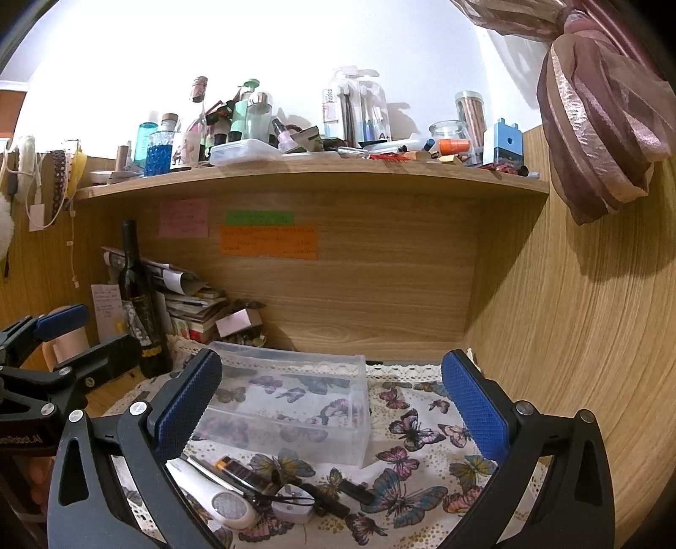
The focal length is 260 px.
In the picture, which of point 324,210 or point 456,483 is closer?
point 456,483

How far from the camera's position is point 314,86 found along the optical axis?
0.421m

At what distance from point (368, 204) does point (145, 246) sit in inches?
21.20

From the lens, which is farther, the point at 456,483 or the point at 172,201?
the point at 172,201

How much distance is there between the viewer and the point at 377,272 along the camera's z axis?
0.496 m

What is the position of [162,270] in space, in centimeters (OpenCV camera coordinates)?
(-30.9, -1.7, 40.4)

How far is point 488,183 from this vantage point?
24.6 cm

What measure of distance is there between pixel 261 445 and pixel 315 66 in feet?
2.211

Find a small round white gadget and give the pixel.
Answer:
(292,507)

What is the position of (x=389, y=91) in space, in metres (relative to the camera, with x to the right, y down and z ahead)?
(0.118, -0.384, 0.422)

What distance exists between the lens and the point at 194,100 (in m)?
0.293

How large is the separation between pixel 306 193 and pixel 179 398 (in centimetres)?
45.1

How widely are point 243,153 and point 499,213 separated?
0.395 meters

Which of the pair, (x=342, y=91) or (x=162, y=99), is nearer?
(x=342, y=91)

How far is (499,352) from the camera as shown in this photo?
0.343 m

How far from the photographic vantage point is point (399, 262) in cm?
48.7

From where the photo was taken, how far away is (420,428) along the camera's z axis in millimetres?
322

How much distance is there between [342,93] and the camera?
375mm
